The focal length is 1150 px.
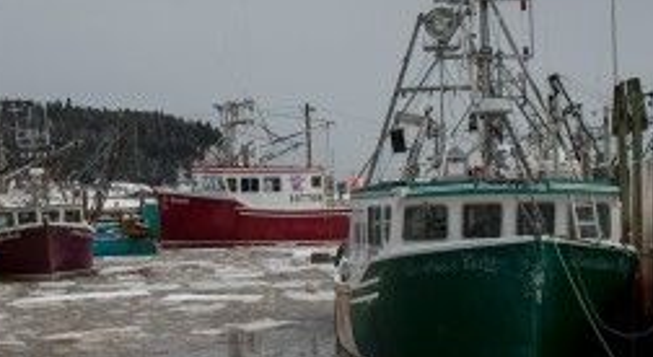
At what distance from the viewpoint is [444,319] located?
1329 centimetres

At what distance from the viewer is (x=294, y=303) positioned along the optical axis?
81.3 ft

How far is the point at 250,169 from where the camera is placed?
4905 cm

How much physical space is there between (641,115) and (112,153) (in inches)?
1173

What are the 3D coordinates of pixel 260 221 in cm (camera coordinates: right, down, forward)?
(-276, 178, 4782)

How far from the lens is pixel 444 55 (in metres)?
16.3

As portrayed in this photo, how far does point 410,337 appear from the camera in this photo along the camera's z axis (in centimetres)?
1389

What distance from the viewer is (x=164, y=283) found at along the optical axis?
101ft

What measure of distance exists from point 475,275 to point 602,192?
2.96 meters

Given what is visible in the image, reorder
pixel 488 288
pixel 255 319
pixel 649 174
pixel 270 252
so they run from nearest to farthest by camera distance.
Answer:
pixel 488 288, pixel 649 174, pixel 255 319, pixel 270 252

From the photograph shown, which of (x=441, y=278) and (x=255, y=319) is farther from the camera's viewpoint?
(x=255, y=319)

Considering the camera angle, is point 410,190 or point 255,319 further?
point 255,319

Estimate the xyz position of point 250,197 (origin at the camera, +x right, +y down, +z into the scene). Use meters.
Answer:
(-3.23, 0.82, 48.29)

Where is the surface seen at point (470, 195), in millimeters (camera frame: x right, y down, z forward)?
(1694, 202, 13820)

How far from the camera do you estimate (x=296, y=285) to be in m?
29.0

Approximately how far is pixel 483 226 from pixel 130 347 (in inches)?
275

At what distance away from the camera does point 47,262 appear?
106 ft

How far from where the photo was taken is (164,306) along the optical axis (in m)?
24.5

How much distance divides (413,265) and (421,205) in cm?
96

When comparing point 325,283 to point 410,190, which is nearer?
point 410,190

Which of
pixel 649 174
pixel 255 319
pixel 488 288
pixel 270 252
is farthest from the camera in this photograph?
pixel 270 252

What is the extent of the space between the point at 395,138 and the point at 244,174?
33323mm

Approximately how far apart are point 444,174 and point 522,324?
162 inches
